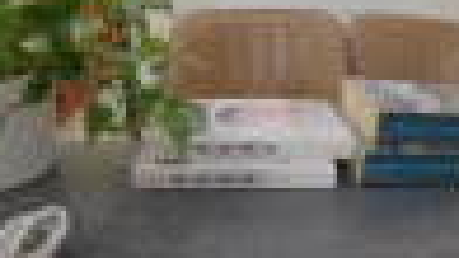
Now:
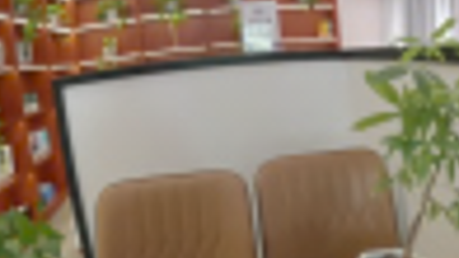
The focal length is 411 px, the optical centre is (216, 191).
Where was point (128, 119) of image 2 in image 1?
out of view
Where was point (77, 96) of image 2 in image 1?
out of view
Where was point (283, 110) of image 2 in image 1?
out of view
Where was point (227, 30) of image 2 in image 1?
out of view
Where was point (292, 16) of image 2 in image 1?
out of view
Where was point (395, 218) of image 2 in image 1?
out of view
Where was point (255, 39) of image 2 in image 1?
out of view
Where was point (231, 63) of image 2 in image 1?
out of view
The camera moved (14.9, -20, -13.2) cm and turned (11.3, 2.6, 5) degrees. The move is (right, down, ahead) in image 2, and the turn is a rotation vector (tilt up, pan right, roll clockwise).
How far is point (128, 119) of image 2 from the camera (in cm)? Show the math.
In image 1: out of view, so can't triangulate
Estimated depth ≈ 156.4 cm
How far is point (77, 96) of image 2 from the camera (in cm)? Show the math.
In image 1: out of view, so can't triangulate
Estimated depth ≈ 152.9 cm
